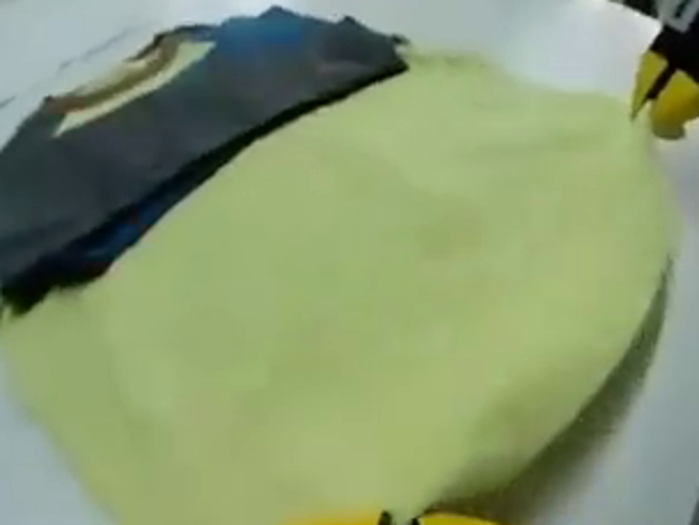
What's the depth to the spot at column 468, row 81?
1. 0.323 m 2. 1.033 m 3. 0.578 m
1.

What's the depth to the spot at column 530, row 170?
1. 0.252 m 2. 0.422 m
1.

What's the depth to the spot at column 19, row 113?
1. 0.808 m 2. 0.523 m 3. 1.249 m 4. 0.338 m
4.

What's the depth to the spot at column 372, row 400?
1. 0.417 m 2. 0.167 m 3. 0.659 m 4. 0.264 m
2.

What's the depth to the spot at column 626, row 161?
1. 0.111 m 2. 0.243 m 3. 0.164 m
2.

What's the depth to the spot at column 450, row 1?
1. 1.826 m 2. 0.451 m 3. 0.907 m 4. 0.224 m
2.

